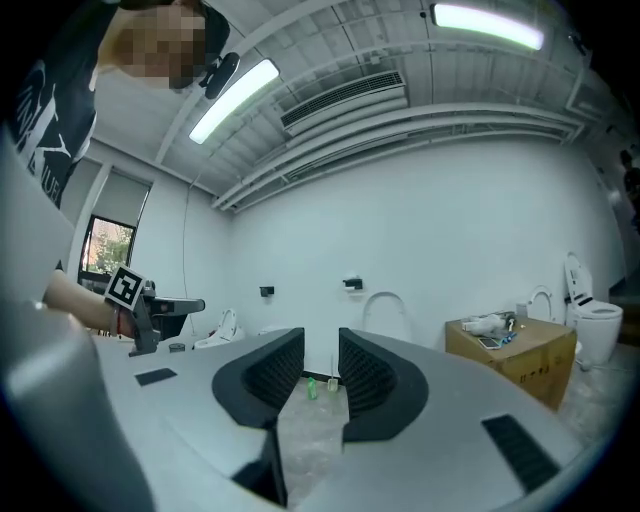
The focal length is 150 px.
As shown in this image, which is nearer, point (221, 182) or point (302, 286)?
point (302, 286)

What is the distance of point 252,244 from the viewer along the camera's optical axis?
7.418 ft

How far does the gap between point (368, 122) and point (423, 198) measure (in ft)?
3.007

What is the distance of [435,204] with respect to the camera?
121.5 cm

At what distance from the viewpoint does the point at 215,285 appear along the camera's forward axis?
2.245 metres

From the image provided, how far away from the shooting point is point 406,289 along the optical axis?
122.6 cm

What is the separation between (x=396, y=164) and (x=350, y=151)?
1.853ft

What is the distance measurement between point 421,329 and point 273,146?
2.662 m

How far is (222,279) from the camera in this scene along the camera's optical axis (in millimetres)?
2376

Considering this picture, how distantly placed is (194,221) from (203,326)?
170.9 cm

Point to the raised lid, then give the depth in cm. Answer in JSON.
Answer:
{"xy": [385, 308], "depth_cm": 110.4}

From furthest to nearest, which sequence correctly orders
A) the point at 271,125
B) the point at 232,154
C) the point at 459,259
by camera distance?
1. the point at 232,154
2. the point at 271,125
3. the point at 459,259

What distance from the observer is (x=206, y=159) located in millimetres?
1683

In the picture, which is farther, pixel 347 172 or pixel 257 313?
pixel 257 313

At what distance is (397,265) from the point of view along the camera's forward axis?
1.300 metres

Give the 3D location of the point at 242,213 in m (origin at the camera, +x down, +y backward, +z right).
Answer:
(-0.792, -2.580, -1.440)

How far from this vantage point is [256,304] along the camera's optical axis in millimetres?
2000

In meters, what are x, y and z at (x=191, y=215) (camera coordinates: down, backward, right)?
(-0.665, -1.998, -2.103)
